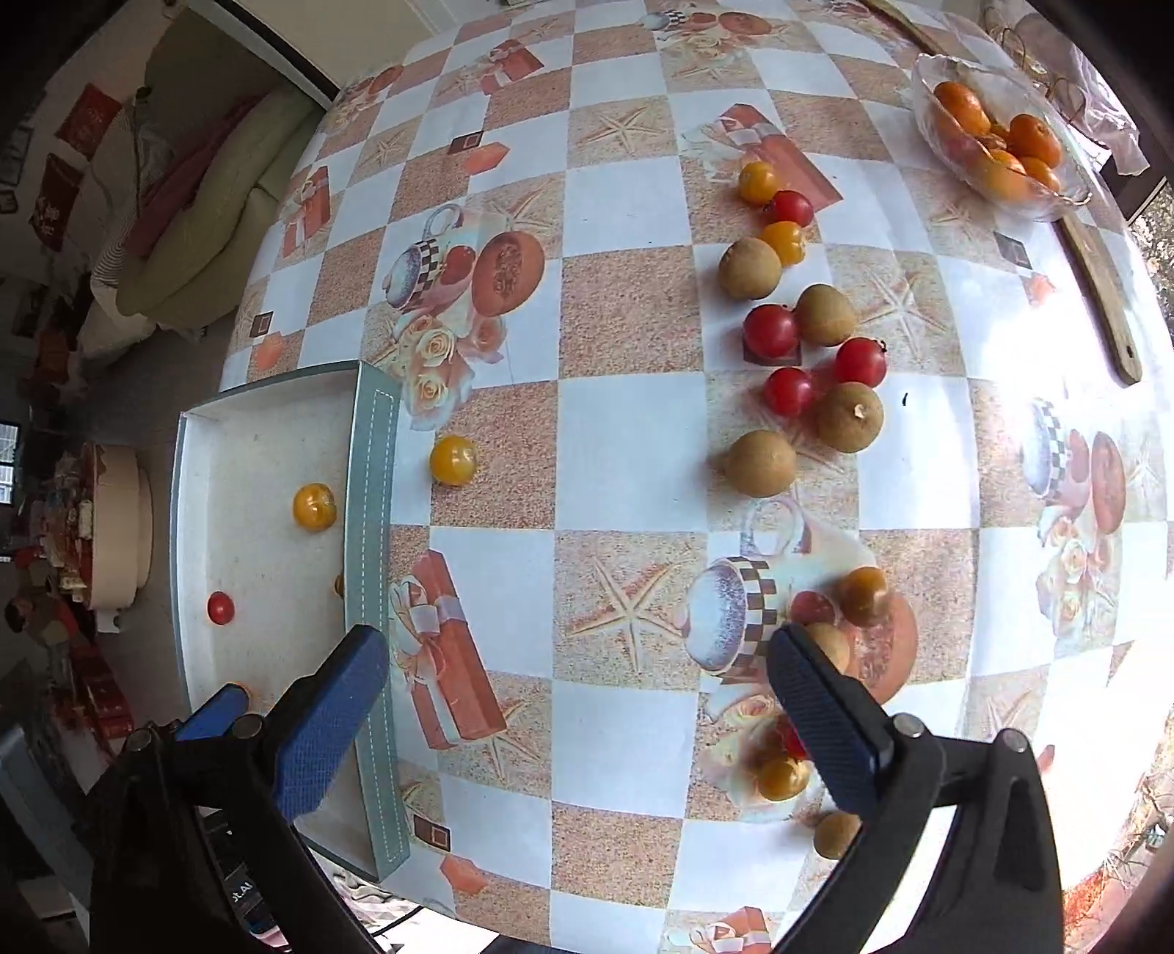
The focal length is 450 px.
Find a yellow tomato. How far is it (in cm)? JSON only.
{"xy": [454, 459], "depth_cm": 19.0}
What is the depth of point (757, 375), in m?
0.17
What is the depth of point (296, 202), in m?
0.28
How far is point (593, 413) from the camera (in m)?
0.19
